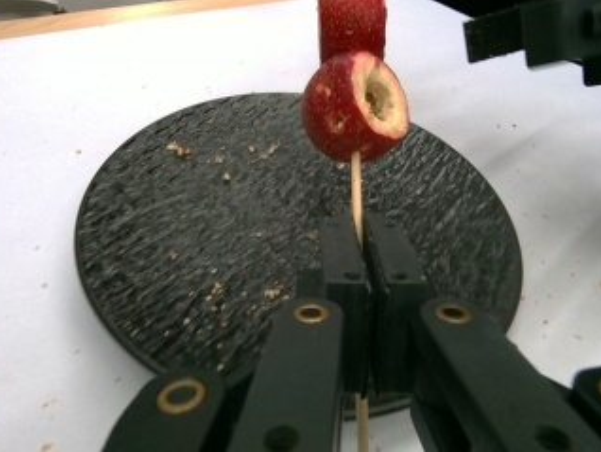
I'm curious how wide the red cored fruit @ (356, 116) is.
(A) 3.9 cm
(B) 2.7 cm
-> B
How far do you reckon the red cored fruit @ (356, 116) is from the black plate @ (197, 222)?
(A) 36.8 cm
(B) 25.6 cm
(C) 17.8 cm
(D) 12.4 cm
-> D
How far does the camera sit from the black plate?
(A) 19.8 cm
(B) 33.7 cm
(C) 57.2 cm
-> A
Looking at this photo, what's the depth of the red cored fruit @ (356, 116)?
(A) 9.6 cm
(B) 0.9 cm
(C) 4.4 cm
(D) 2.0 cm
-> A
